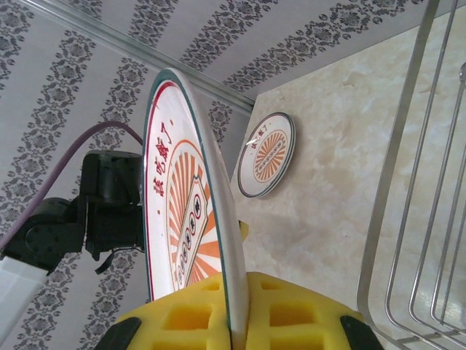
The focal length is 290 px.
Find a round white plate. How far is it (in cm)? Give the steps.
Pixel: (269, 147)
Endpoints: (246, 196), (286, 114)
Apparent size = √((286 - 246)² + (196 - 114)²) = 91 px
Actual size ≈ 20.3 cm
Depth = focal length · actual size / apparent size = 290 · 20.3 / 91 = 64.7 cm
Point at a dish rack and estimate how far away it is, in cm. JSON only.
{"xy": [415, 248], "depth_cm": 32.1}
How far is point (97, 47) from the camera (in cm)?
70.6
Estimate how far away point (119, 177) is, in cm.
35.3
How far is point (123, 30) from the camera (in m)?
0.694
